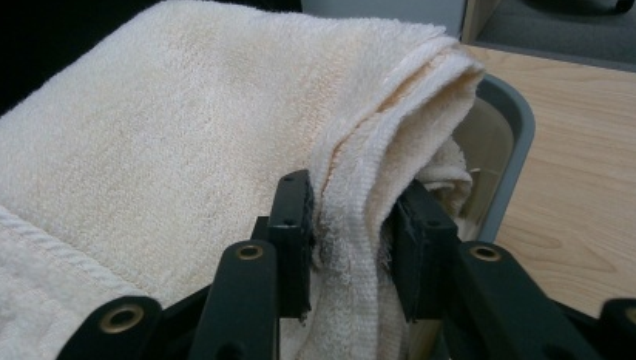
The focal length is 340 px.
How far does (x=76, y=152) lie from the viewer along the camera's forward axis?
0.334 feet

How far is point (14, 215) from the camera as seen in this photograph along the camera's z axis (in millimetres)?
97

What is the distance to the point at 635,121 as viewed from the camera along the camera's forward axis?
238mm

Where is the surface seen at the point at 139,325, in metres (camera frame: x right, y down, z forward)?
(-0.028, 0.023, 0.052)

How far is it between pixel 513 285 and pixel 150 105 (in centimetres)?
10.7

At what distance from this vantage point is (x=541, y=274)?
182mm

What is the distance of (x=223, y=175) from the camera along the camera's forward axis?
0.096 metres

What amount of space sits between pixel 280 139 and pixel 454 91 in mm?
45

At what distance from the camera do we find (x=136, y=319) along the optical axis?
2.09 inches

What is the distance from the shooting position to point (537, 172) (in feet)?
0.733

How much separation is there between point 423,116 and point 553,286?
0.160 m

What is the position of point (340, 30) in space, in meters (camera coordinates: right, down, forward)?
(0.006, -0.039, 0.086)

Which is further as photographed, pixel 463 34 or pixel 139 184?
pixel 463 34

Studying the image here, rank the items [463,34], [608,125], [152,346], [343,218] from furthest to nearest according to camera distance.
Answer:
[463,34] → [608,125] → [343,218] → [152,346]

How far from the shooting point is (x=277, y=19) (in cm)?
9.6

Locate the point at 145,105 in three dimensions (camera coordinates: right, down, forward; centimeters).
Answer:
(-5.4, -2.3, 10.5)

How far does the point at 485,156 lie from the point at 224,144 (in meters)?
0.132

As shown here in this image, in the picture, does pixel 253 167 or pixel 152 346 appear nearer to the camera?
pixel 152 346

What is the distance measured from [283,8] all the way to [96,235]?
1.272 meters

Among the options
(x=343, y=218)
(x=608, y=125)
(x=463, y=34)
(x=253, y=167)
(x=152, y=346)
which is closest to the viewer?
(x=152, y=346)

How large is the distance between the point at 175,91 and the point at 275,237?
62 millimetres

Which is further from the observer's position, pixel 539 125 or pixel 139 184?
pixel 539 125

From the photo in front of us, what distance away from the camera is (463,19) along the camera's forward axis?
119.6 centimetres
